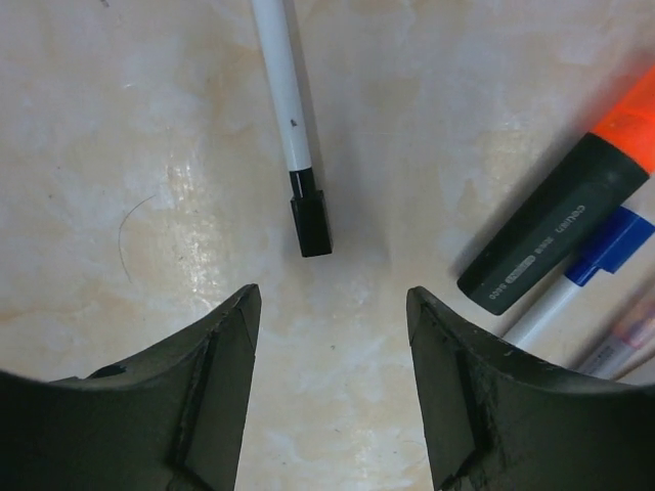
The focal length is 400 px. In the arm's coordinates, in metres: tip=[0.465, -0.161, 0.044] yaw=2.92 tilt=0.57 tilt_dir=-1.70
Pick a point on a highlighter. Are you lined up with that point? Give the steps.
Highlighter: pixel (610, 163)
Spot straight below the gripper: (339, 275)
Error right in the picture ≈ 0.093 m
Error up in the picture ≈ 0.049 m
Picture right, in the arm's axes = (cos(yaw), sin(yaw)) = (cos(2.92), sin(2.92)) = (-0.976, 0.220)
Picture up, in the arm's axes = (-sin(yaw), cos(yaw)) = (-0.220, -0.976)
Move = error right × picture right + error up × picture up = 0.093 × (-0.976, 0.220) + 0.049 × (-0.220, -0.976) = (-0.102, -0.027) m
Target = tip + move = (0.465, -0.161) + (-0.102, -0.027) = (0.363, -0.188) m
Distance to move = √((-0.102)² + (-0.027)²) = 0.106 m
Lined up (within 0.02 m)? 0.106 ≥ 0.02, so no
